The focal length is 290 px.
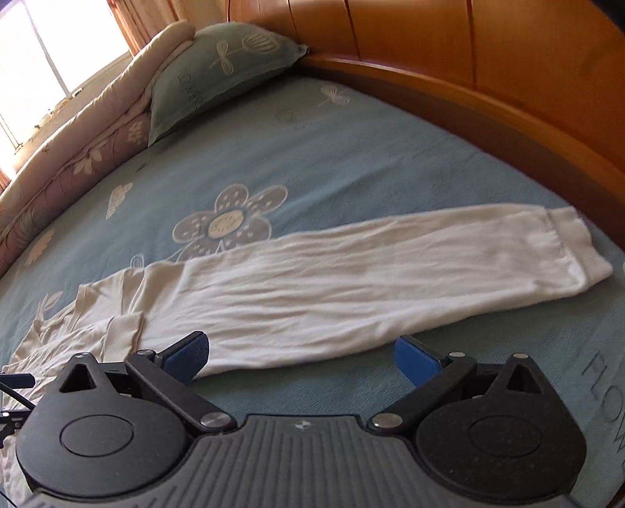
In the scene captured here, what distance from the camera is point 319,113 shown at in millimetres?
450

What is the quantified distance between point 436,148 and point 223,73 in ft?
1.749

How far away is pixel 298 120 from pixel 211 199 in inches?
8.34

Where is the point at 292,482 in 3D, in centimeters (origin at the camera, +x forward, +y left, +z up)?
(4.0, 0.2, -3.6)

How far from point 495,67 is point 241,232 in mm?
345

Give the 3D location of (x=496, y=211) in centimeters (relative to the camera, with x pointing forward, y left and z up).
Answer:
(21.2, -17.1, 5.1)

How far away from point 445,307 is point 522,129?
208 mm

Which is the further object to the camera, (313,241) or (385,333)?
(313,241)

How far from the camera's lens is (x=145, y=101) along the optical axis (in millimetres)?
651

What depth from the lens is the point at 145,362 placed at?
0.081m

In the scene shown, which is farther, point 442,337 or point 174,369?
point 442,337

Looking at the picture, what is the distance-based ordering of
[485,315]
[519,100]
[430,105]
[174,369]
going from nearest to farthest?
1. [174,369]
2. [485,315]
3. [519,100]
4. [430,105]

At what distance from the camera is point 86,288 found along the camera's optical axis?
1.105 feet

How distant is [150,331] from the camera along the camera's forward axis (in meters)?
0.259

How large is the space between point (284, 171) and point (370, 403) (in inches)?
11.61

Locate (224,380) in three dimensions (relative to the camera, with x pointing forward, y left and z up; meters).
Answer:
(0.208, 0.060, -0.086)

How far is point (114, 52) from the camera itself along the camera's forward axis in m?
1.443

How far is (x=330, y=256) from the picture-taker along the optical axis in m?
0.246

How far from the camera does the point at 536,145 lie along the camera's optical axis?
20.3 centimetres

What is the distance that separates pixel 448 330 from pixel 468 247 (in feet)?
0.240

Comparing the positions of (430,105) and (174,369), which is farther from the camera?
(430,105)

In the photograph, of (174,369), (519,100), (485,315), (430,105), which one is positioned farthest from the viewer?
(430,105)

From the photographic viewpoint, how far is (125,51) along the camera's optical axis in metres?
1.481
